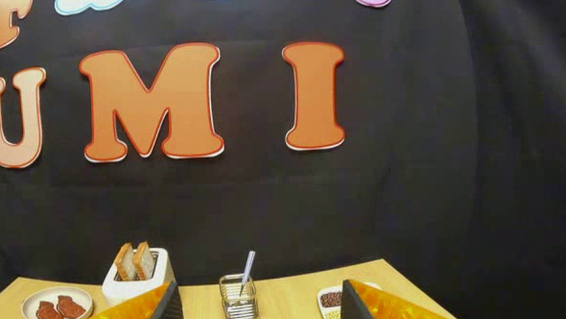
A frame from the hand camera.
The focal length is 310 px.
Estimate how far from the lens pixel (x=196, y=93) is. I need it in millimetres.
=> 687 mm, roughly.
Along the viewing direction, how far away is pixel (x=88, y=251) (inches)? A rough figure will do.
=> Around 27 in.
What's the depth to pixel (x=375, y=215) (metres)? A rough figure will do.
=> Roughly 0.83 m.
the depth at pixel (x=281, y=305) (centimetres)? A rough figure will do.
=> It's roughly 64 cm from the lens.
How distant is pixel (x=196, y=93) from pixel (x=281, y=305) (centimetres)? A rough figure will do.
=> Roughly 58 cm.
